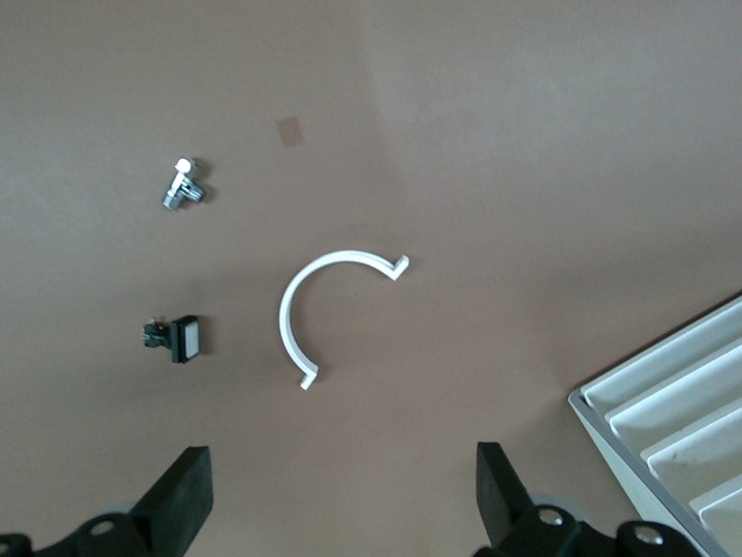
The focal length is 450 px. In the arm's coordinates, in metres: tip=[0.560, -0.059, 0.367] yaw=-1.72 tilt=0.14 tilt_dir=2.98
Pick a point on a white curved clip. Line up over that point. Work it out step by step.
White curved clip: pixel (349, 255)
Spot straight below the gripper: (365, 264)
Error right in the picture: about -0.018 m
Error up in the picture: about 0.012 m
Picture right, in the arm's axes = (cos(yaw), sin(yaw)) = (cos(-1.72), sin(-1.72)) = (-0.149, -0.989)
Picture up, in the arm's axes = (-sin(yaw), cos(yaw)) = (0.989, -0.149)
Move = error right * picture right + error up * picture up = -0.018 * (-0.149, -0.989) + 0.012 * (0.989, -0.149) = (0.015, 0.016) m
New position = tip + move = (0.560, -0.059) + (0.015, 0.016) = (0.575, -0.043) m
Distance to move = sqrt(0.015^2 + 0.016^2) = 0.022 m
Lined up before the move (within 0.02 m)? 0.022 >= 0.02, so no
